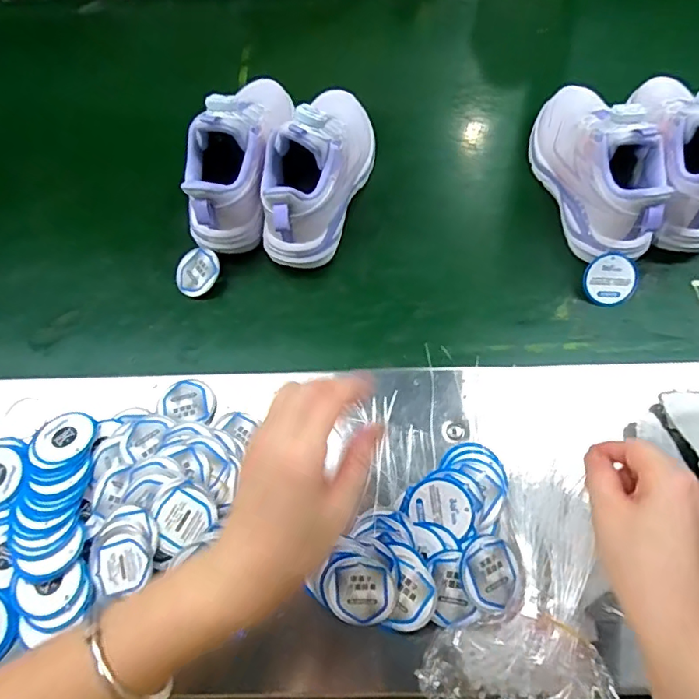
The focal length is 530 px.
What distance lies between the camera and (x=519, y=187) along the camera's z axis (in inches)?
22.09

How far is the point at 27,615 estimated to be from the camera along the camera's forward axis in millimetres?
370

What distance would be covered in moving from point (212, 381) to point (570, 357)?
0.319 m

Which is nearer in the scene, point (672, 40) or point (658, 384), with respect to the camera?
point (658, 384)

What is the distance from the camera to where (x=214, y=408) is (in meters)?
0.441

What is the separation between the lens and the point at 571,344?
1.594 ft

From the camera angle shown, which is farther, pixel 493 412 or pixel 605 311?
pixel 605 311

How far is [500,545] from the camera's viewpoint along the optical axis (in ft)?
1.247

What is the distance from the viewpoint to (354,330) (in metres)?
0.501

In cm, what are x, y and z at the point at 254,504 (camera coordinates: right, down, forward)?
(-5.0, 8.1, 27.8)

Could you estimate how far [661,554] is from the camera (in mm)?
273

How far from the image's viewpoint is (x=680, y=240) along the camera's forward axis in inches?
19.60

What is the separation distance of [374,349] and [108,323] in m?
0.260

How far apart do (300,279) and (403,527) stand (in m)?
0.259

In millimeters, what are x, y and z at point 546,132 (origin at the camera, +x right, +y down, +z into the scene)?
(203, -223, 544)

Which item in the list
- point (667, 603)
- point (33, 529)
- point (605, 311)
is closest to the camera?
point (667, 603)

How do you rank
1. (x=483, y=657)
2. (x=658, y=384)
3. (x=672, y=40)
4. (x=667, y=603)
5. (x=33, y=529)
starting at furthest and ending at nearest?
(x=672, y=40) → (x=658, y=384) → (x=33, y=529) → (x=483, y=657) → (x=667, y=603)

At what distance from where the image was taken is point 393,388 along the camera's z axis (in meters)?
0.447

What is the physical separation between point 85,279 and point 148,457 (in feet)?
0.753

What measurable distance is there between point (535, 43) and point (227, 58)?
38.9 centimetres

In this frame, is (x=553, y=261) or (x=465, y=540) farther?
(x=553, y=261)

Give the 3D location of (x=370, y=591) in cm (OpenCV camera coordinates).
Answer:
(1.5, 16.8, 36.7)

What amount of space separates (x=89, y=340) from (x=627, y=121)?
0.529m
